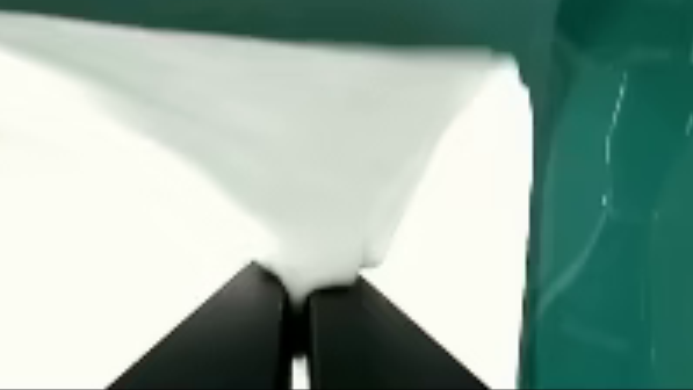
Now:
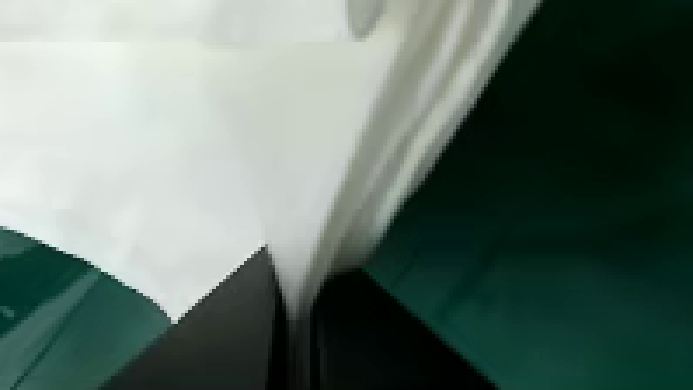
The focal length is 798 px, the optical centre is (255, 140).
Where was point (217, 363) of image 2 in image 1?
on the gripper
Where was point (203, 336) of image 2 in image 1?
on the gripper
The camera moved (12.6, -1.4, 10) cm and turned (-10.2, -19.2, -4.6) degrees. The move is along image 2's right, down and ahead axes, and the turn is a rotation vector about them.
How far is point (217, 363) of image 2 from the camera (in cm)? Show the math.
In image 1: it moves with the camera, so can't triangulate
Estimated depth ≈ 11.0 cm
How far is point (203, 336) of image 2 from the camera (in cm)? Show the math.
In image 1: it moves with the camera, so can't triangulate
Estimated depth ≈ 11.9 cm
